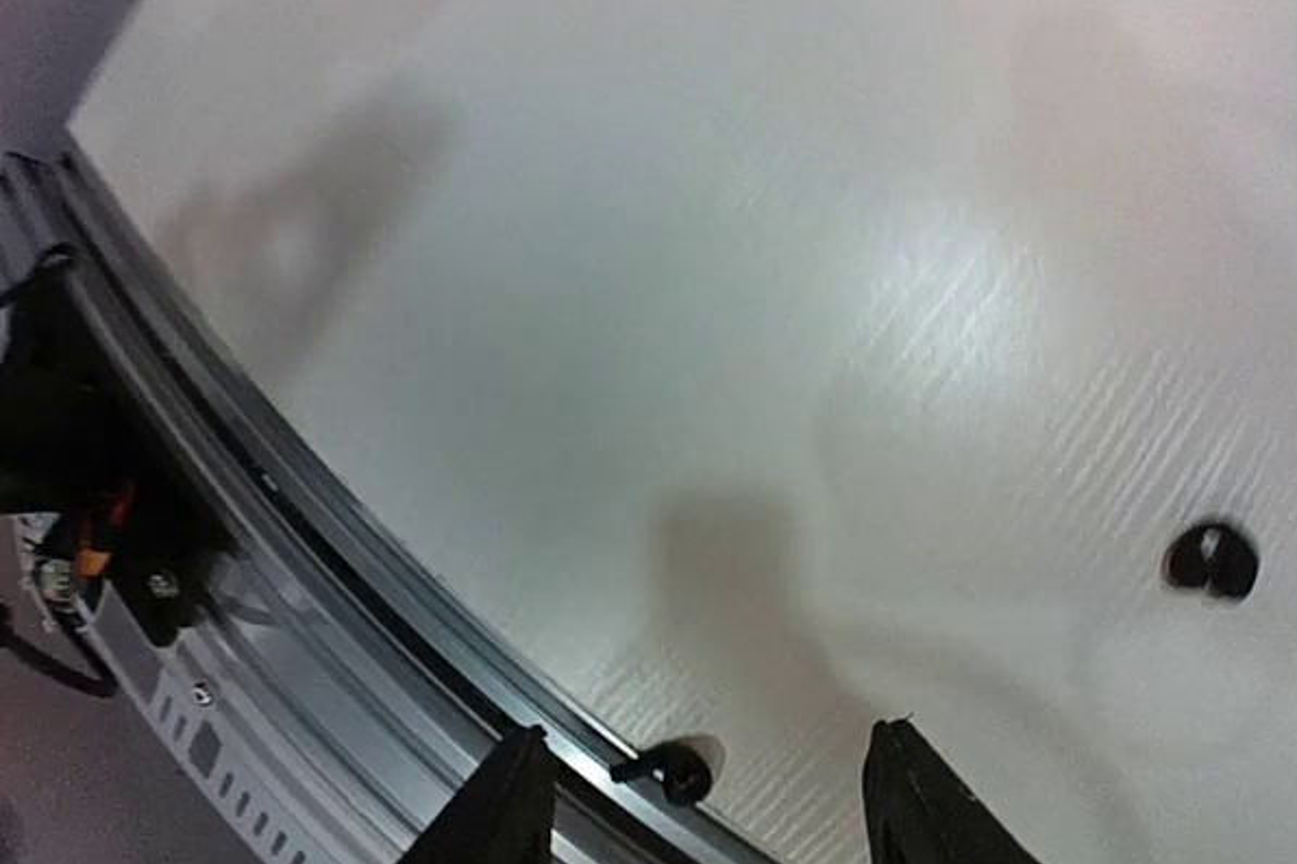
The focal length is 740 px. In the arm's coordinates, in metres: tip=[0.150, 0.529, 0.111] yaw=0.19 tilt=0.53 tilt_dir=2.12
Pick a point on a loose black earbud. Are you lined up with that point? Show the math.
Loose black earbud: at (682, 773)
Going straight down, the gripper lands at: (783, 592)
Error right in the image ≈ -0.028 m
Error up in the image ≈ -0.054 m
Image right, in the arm's axes = (cos(yaw), sin(yaw)) = (cos(0.19), sin(0.19)) = (0.982, 0.189)
Image up, in the arm's axes = (-sin(yaw), cos(yaw)) = (-0.189, 0.982)
Move = error right × image right + error up × image up = -0.028 × (0.982, 0.189) + (-0.054) × (-0.189, 0.982) = (-0.017, -0.058) m
New position = tip + move = (0.150, 0.529) + (-0.017, -0.058) = (0.133, 0.471) m
Distance to move = √((-0.017)² + (-0.058)²) = 0.060 m
Lined up (within 0.02 m)? 0.060 ≥ 0.02, so no
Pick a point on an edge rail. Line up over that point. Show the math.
Edge rail: at (327, 534)
Going straight down, the gripper lands at: (783, 592)
Error right in the image ≈ -0.154 m
Error up in the image ≈ 0.010 m
Image right, in the arm's axes = (cos(yaw), sin(yaw)) = (cos(0.19), sin(0.19)) = (0.982, 0.189)
Image up, in the arm's axes = (-sin(yaw), cos(yaw)) = (-0.189, 0.982)
Move = error right × image right + error up × image up = -0.154 × (0.982, 0.189) + 0.010 × (-0.189, 0.982) = (-0.153, -0.019) m
New position = tip + move = (0.150, 0.529) + (-0.153, -0.019) = (-0.003, 0.510) m
Distance to move = √((-0.153)² + (-0.019)²) = 0.154 m
Lined up before moving (within 0.02 m)? 0.154 ≥ 0.02, so no
